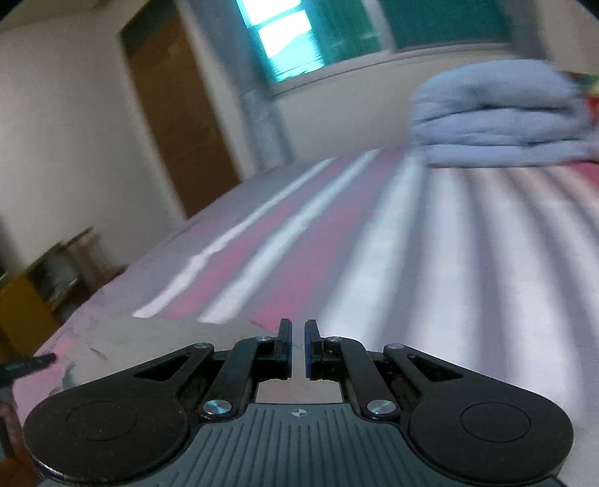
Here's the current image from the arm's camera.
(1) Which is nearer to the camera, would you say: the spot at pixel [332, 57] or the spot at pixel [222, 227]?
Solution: The spot at pixel [222, 227].
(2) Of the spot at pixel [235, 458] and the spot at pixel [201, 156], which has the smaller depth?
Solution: The spot at pixel [235, 458].
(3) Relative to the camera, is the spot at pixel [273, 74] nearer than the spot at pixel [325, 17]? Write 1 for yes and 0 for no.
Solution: 0
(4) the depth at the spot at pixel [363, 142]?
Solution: ~4.7 feet.
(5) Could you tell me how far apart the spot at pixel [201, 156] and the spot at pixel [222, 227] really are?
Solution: ~5.0 feet.
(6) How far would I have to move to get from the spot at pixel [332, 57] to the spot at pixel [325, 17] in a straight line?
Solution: ~0.9 feet.
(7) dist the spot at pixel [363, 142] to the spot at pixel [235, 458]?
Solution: ~5.3 feet.
